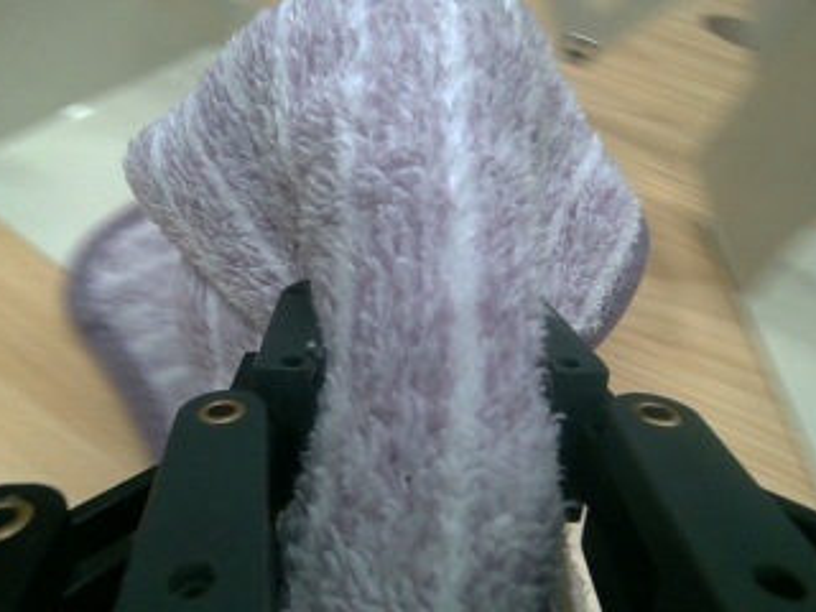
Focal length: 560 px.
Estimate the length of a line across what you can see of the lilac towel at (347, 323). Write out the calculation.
Real span ≈ 11.4 cm
Opposite edges: (185, 368), (633, 245)
Span in the image = √((633 - 185)² + (368 - 245)²) = 465 px
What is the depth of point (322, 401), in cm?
7.7
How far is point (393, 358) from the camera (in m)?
0.075
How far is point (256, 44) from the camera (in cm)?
10.2
